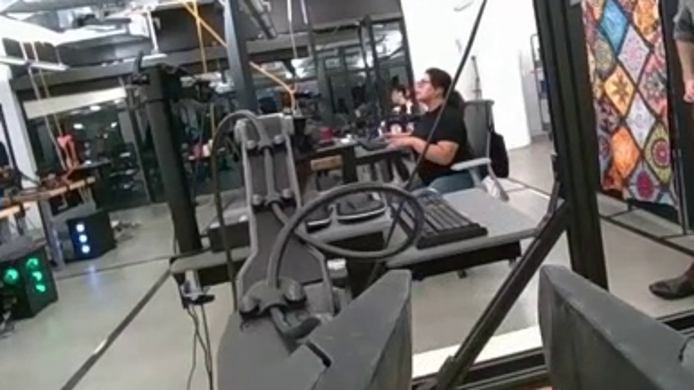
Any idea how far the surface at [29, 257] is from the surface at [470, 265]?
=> roughly 4.31 m
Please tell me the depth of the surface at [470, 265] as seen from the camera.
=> roughly 1.22 m
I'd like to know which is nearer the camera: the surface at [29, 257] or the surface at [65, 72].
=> the surface at [29, 257]
